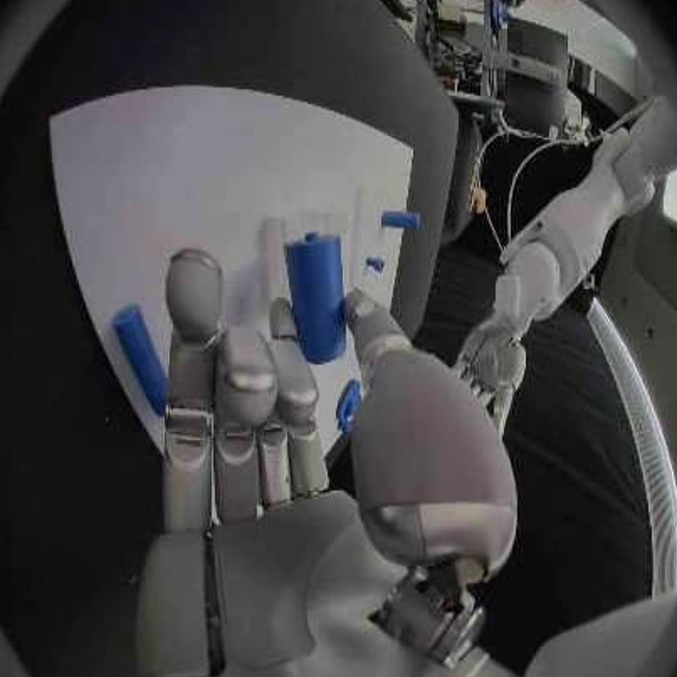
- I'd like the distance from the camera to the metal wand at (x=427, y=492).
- no metal wand in this image
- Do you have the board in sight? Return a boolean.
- true
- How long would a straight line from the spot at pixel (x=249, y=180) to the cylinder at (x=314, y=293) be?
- approximately 7.2 cm
